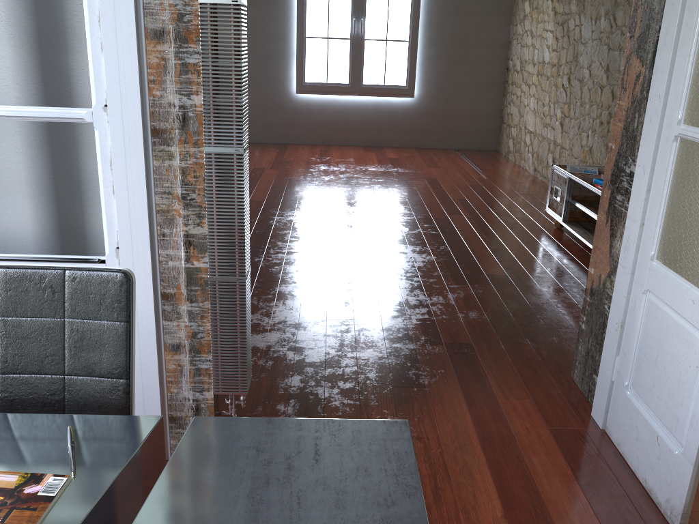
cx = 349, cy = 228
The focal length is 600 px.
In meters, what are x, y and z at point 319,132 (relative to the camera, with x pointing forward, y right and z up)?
(8.29, -0.42, 1.32)

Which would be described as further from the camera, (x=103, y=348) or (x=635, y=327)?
(x=635, y=327)

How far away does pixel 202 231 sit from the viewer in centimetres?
182

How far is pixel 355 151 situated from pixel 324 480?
7.00 metres

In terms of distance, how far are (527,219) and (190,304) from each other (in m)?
3.81

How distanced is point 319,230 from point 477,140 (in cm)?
444

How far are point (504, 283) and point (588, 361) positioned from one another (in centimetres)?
123

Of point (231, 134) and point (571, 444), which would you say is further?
point (571, 444)

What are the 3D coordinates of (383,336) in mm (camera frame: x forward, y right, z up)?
(3005, 171, -536)

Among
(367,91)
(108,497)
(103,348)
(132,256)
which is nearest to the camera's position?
(108,497)

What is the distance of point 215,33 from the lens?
5.56 ft

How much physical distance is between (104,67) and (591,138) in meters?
4.67

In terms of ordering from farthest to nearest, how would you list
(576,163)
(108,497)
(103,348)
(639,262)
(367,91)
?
(367,91) > (576,163) > (639,262) > (103,348) > (108,497)

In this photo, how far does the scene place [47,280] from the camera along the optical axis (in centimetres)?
128

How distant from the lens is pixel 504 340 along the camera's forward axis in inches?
118

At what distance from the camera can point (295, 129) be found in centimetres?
827

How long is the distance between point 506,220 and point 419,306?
6.59 ft

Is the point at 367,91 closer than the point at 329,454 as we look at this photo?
No

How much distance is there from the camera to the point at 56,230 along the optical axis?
2186mm

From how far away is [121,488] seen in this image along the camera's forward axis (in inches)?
42.3

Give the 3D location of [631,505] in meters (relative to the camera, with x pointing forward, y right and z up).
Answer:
(1.95, 0.91, -0.89)

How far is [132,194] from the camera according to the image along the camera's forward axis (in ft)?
5.84

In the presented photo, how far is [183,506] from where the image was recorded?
3.25 ft
